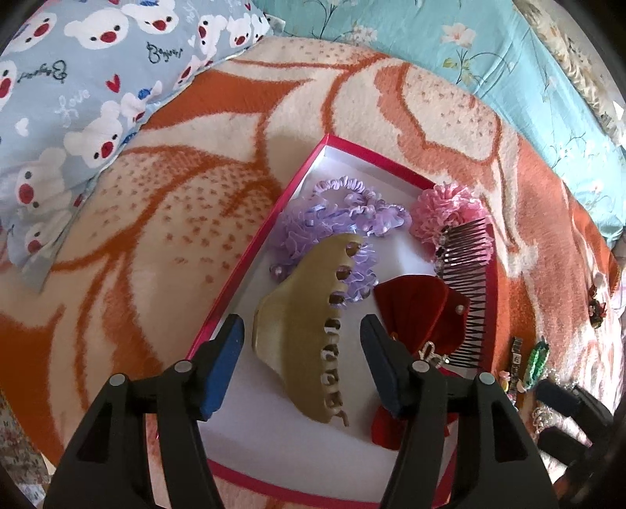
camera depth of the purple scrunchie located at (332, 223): 17 cm
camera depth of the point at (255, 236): 16 cm
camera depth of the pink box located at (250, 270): 16 cm
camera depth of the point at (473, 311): 18 cm
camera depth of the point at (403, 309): 15 cm
